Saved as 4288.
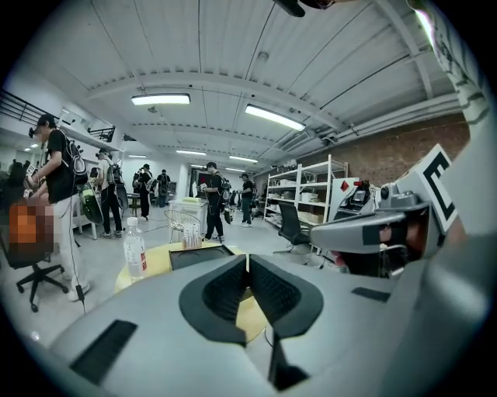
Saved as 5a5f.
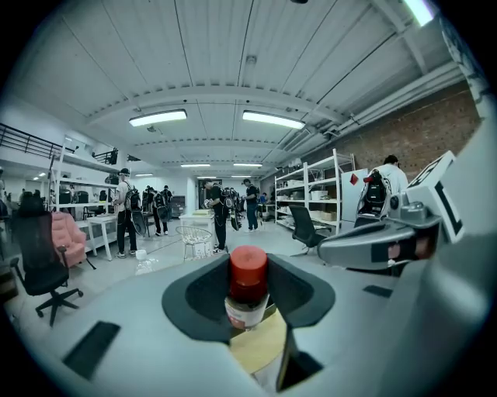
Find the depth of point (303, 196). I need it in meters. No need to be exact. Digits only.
3.3
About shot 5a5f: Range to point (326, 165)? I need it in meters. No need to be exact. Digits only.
2.4
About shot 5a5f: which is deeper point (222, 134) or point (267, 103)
point (222, 134)
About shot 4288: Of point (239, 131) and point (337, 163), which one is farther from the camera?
point (239, 131)
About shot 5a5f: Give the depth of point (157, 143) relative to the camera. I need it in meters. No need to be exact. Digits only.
3.0
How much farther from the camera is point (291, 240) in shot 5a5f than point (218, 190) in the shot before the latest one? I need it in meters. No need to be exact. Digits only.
0.7
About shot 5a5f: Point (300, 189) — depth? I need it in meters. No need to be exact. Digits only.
3.8
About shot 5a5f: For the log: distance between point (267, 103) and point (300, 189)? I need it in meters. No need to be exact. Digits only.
2.8
